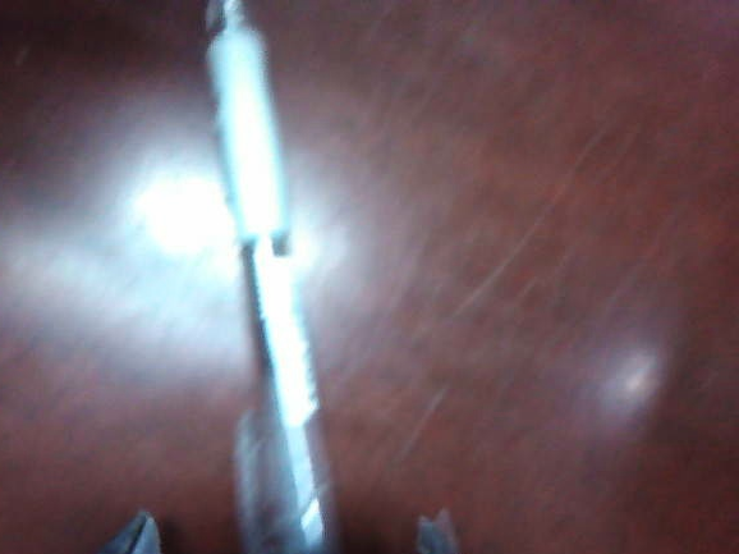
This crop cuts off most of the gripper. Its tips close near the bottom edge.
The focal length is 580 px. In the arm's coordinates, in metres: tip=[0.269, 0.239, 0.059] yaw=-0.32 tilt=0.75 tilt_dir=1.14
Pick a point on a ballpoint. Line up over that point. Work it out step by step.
Ballpoint: at (272, 385)
Where the gripper would land: (282, 517)
Gap right in the picture ~ -0.003 m
Gap up in the picture ~ 0.024 m
Picture right, in the arm's axes = (cos(yaw), sin(yaw)) = (cos(-0.32), sin(-0.32)) = (0.949, -0.315)
Picture up, in the arm's axes = (-sin(yaw), cos(yaw)) = (0.315, 0.949)
Move = gap right * picture right + gap up * picture up = -0.003 * (0.949, -0.315) + 0.024 * (0.315, 0.949) = (0.005, 0.024) m
Goal = tip + move = (0.269, 0.239) + (0.005, 0.024) = (0.274, 0.263) m
Length of the move = sqrt(0.005**2 + 0.024**2) = 0.025 m
Lined up already (within 0.02 m)? 0.025 >= 0.02, so no
